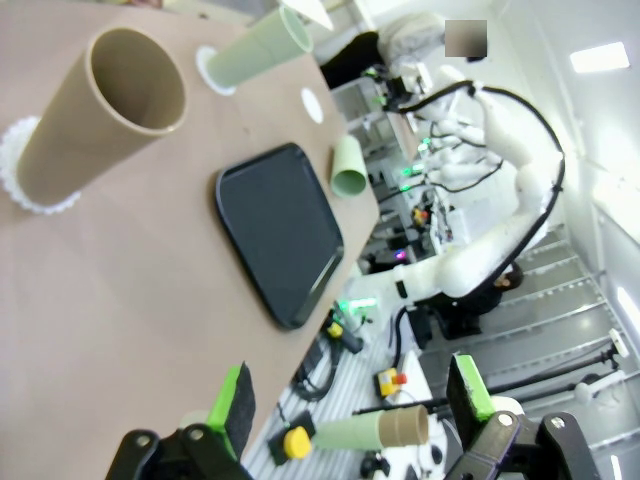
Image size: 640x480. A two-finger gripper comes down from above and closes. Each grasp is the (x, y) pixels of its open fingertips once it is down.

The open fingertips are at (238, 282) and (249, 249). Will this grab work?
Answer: Yes

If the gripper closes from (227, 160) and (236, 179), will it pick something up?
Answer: Yes

